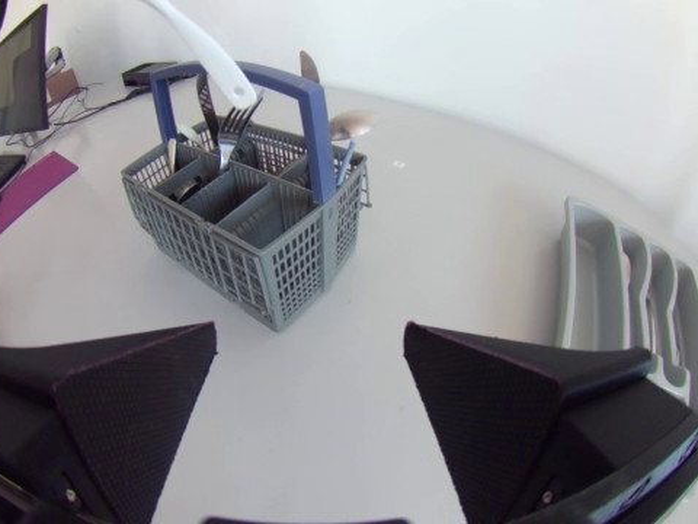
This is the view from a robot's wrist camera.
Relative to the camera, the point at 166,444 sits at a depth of 6.8 cm.
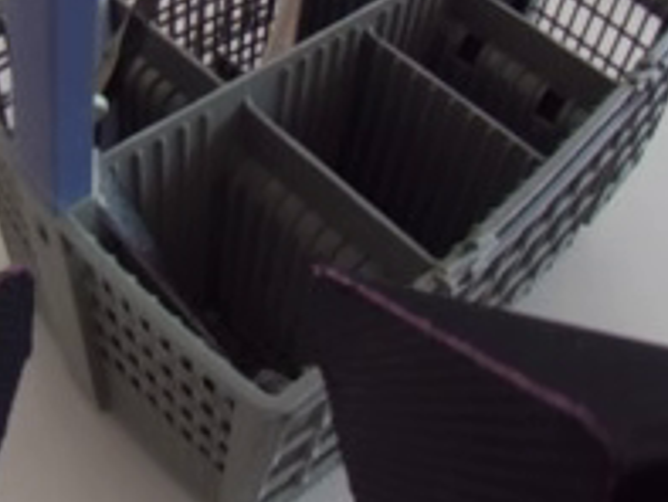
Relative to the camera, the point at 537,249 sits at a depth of 23.3 cm.
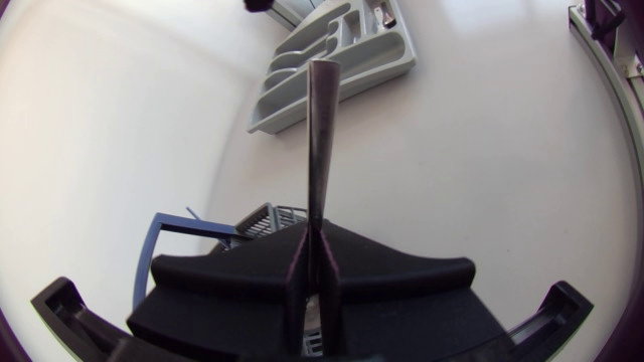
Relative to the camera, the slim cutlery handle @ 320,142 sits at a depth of 6.6 cm.
